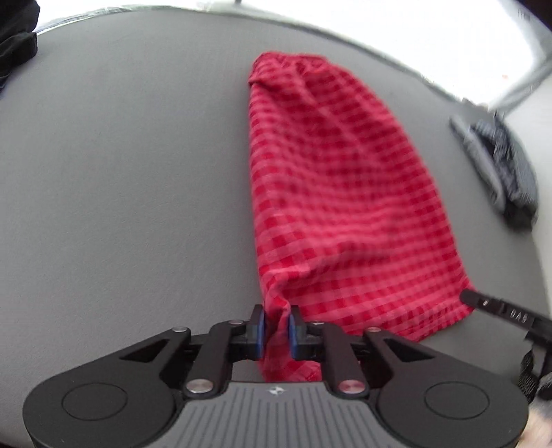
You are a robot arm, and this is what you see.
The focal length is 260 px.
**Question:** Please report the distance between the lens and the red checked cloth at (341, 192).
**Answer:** 236 mm

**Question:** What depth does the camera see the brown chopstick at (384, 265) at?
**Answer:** No brown chopstick in this image

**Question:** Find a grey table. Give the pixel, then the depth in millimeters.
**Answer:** (120, 179), 189 mm

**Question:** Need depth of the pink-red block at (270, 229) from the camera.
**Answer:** No pink-red block in this image

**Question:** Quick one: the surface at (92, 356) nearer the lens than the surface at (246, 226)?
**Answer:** Yep

